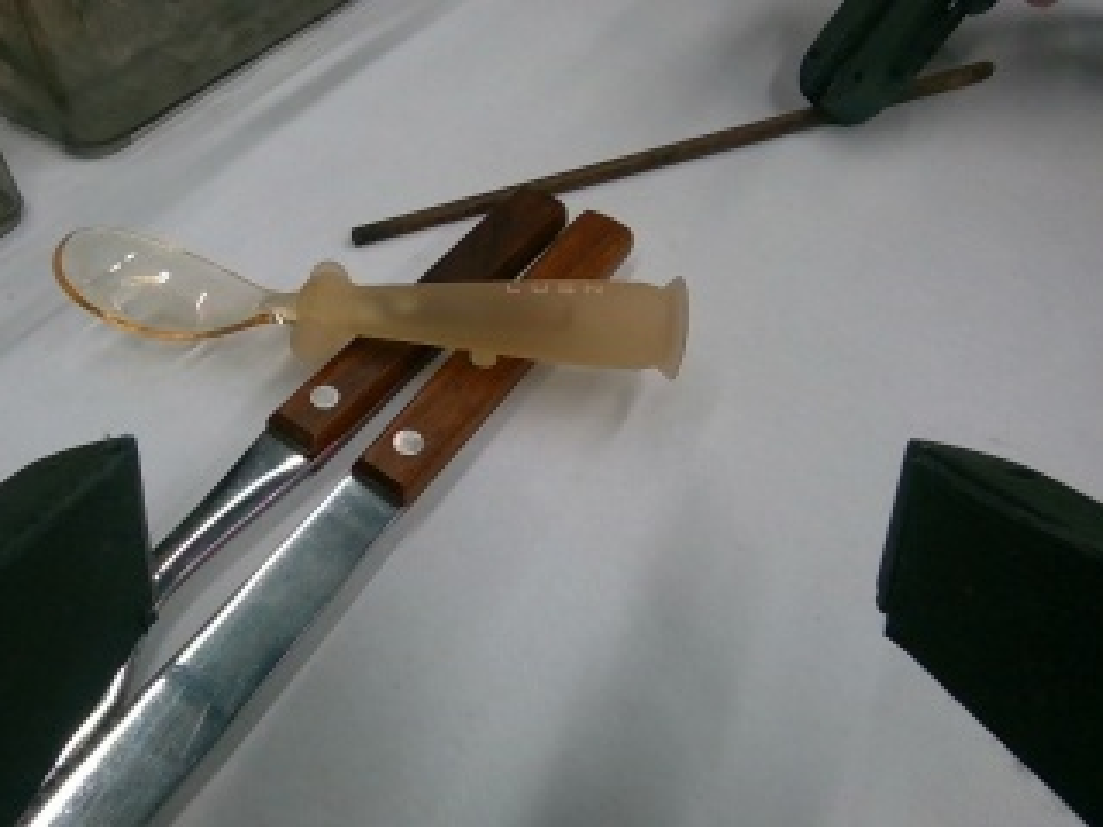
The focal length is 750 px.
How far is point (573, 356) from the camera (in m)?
0.149
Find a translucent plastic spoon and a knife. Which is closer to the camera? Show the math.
Translucent plastic spoon: at (146, 284), depth ≈ 15.8 cm
Knife: at (177, 735), depth ≈ 11.6 cm
Depths: 11.6 < 15.8
Closer: knife
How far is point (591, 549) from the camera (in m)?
0.143
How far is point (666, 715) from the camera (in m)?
0.124
